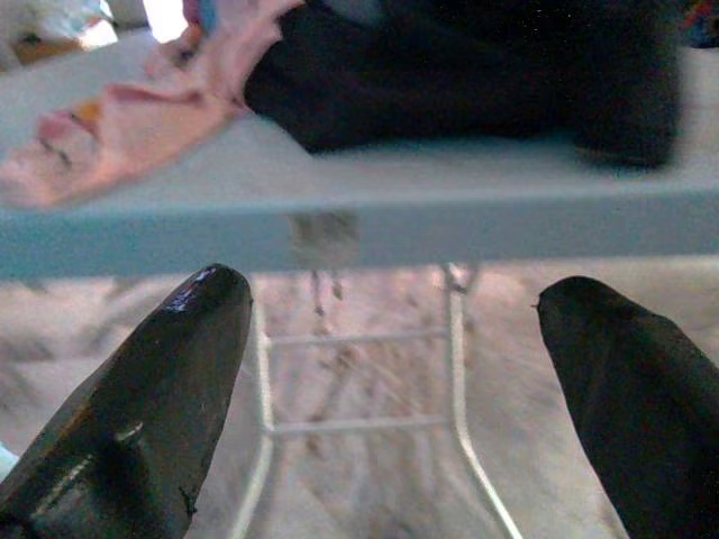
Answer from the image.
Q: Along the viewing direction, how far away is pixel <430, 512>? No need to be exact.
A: Its depth is about 80 centimetres.
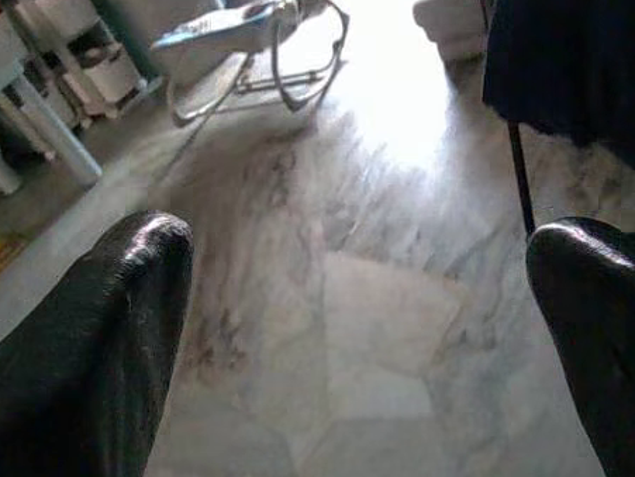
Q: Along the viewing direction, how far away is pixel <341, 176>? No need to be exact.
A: Its depth is about 137 centimetres.
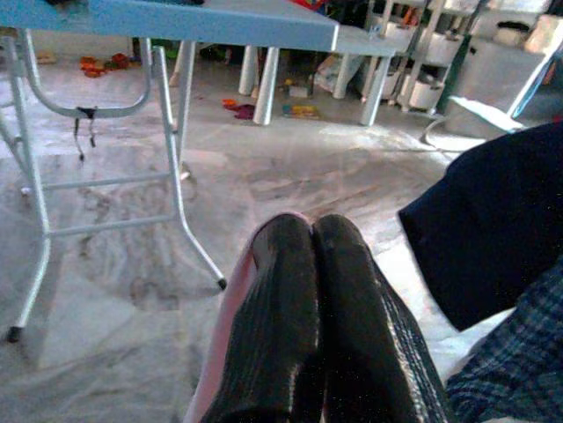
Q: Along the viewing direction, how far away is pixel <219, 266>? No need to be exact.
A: Its depth is about 105 centimetres.
